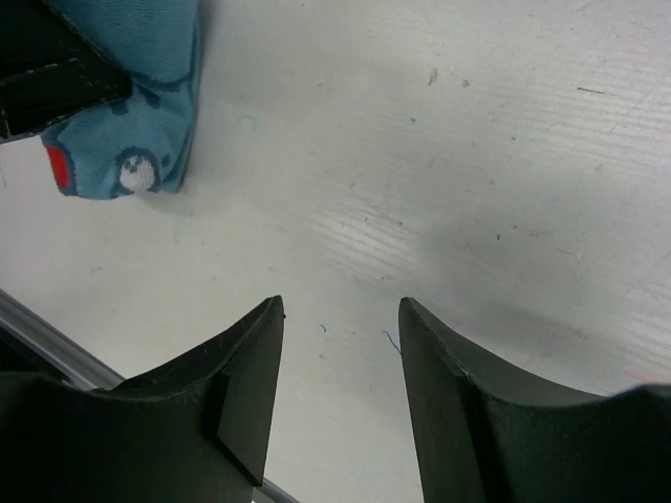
Along the optical axis, point (155, 129) lies beyond point (531, 233) by 5.5 centimetres.
Along the optical axis, point (624, 160) lies beyond point (230, 355) by 6.5 centimetres.
Along the optical axis, point (361, 451) lies beyond point (31, 130) by 6.1 centimetres.
A string stretched from point (531, 233) to point (31, 130) would measure 22.1 centimetres.
